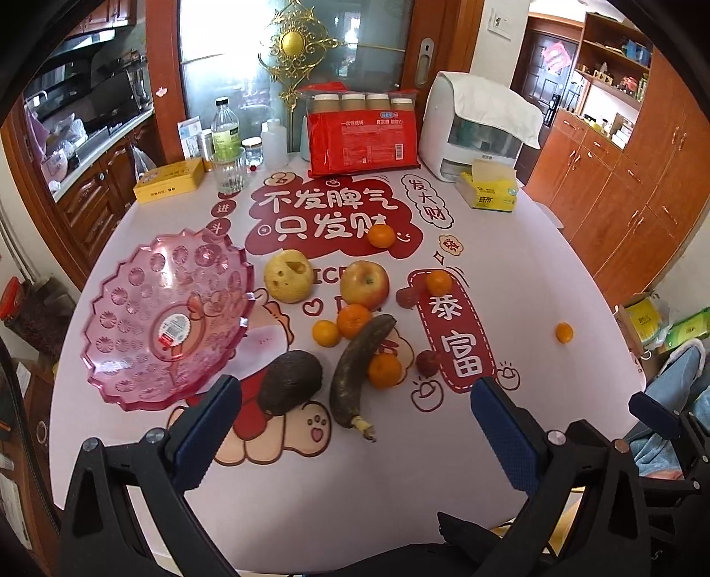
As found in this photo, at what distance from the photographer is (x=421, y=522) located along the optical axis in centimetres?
22.1

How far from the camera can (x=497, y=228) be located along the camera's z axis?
54.6cm

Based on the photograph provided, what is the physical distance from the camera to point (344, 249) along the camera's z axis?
45.1 cm

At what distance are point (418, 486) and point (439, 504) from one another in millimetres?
36

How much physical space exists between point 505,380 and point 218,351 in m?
0.37

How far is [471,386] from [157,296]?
1.560ft

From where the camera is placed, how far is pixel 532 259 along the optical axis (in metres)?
0.50

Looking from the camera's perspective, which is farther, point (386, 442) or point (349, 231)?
point (349, 231)

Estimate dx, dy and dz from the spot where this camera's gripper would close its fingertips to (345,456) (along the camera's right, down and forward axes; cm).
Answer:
(-0.9, 13.6, 13.4)

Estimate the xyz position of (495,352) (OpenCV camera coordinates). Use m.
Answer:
(0.209, 0.076, 0.358)

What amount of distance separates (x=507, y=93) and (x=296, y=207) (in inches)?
23.53

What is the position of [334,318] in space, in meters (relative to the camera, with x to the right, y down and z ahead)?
(-0.025, 0.024, 0.370)

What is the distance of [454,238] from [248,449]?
493 millimetres

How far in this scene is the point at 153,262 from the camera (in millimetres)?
343

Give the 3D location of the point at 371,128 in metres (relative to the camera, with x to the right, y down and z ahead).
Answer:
(0.041, -0.394, 0.534)

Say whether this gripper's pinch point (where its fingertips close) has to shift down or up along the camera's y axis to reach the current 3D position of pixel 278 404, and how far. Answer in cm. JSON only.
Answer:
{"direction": "down", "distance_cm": 7.2}

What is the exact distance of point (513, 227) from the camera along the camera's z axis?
1.837 feet

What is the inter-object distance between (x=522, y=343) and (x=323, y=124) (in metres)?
0.57

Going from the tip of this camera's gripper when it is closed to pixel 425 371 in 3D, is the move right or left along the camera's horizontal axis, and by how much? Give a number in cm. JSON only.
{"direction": "right", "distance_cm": 8.9}

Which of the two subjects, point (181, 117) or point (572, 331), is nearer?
point (572, 331)

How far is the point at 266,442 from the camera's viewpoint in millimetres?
264

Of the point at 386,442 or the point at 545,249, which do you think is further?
the point at 545,249

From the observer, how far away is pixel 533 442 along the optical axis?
62mm

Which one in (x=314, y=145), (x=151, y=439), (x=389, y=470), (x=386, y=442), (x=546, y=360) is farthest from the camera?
(x=314, y=145)

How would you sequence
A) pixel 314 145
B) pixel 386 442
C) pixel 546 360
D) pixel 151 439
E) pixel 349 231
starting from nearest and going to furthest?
pixel 151 439, pixel 386 442, pixel 546 360, pixel 349 231, pixel 314 145

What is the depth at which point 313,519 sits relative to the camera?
21.7 cm

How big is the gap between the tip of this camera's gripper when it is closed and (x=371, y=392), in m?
0.20
